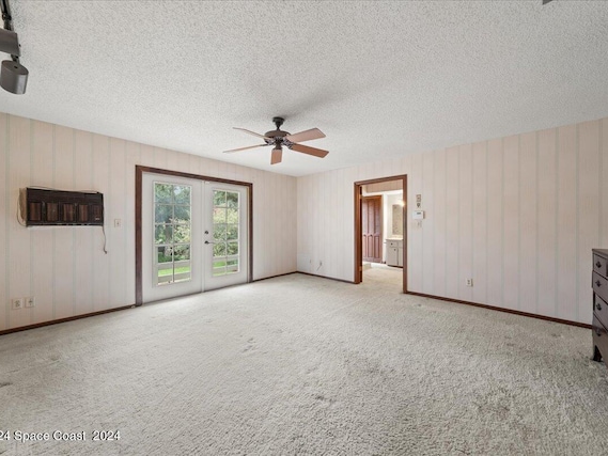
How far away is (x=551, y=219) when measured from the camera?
3.11 metres

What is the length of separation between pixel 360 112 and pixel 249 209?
133 inches

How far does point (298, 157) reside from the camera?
14.9 ft

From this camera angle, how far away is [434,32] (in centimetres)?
160

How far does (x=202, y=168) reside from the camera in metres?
4.64

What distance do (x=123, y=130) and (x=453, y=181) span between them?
190 inches

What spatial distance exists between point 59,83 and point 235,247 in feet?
11.4

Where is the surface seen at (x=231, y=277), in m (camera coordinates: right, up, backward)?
(-1.46, -1.00, -5.16)

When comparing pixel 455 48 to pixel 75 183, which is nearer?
pixel 455 48

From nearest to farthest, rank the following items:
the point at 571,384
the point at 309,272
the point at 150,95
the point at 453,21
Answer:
the point at 453,21 < the point at 571,384 < the point at 150,95 < the point at 309,272

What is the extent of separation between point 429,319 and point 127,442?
3155mm

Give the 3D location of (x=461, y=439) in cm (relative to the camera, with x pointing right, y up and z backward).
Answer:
(91, -122, -141)

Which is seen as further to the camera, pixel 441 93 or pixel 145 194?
pixel 145 194

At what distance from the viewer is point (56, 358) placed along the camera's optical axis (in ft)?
7.90

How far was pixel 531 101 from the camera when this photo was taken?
243 cm

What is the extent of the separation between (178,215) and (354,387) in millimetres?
3834

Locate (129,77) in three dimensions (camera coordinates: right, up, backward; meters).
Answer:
(-1.46, 1.27, -2.16)

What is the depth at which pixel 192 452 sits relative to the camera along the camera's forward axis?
1.39 metres

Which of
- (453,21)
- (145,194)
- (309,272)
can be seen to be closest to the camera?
(453,21)

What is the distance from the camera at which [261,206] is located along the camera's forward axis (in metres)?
5.68

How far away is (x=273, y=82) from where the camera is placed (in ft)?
7.20

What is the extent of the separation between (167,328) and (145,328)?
0.26 m
